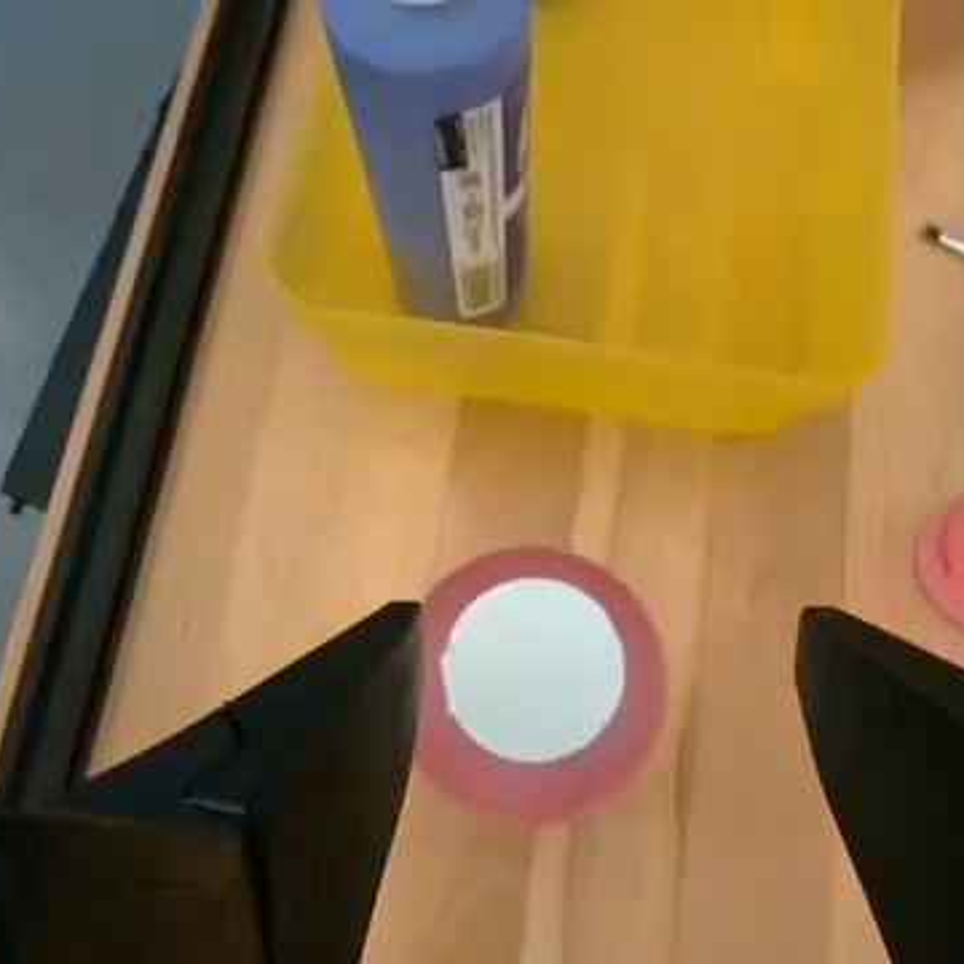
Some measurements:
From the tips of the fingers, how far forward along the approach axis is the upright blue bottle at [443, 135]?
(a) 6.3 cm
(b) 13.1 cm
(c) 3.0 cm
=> b
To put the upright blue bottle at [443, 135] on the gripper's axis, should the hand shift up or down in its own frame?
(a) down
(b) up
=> b
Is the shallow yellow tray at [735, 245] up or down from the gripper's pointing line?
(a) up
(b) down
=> a
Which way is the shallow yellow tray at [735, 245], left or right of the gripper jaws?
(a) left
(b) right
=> b
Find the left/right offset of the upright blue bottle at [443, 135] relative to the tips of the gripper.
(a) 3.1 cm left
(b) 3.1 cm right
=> a
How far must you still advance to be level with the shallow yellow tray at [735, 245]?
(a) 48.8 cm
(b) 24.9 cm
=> b
